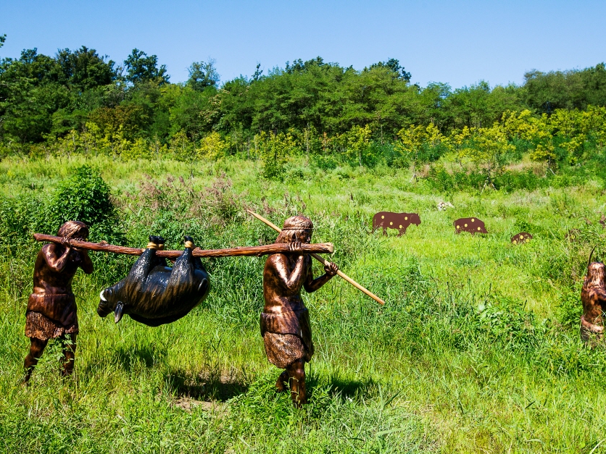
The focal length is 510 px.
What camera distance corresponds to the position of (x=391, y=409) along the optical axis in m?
3.75

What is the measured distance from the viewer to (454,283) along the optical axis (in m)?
7.24

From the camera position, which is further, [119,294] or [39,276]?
[39,276]

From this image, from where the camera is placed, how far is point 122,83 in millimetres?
50144

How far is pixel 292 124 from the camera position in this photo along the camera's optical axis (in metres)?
33.8

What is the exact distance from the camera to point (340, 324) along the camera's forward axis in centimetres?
557

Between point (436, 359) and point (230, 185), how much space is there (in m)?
6.90

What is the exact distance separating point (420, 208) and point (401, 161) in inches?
355

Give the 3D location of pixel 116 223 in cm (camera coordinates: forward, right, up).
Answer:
(777, -285, 6)

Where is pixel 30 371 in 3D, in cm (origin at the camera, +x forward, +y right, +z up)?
(397, -213, -113)

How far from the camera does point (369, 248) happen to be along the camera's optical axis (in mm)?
9598

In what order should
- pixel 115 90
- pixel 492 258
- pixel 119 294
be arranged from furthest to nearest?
pixel 115 90 → pixel 492 258 → pixel 119 294

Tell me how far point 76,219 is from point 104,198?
0.62 metres

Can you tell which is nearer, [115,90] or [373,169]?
[373,169]

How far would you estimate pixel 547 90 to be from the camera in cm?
4235

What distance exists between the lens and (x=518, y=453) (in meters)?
3.32

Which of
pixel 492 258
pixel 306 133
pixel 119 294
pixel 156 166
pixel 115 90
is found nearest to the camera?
pixel 119 294

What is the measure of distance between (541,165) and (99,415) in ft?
74.1

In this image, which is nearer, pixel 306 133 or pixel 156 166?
pixel 156 166

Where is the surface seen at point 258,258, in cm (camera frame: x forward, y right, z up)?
(678, -59, -42)

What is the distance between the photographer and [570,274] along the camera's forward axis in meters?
7.63

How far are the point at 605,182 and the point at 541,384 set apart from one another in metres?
15.8

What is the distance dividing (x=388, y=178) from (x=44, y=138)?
26.3 metres
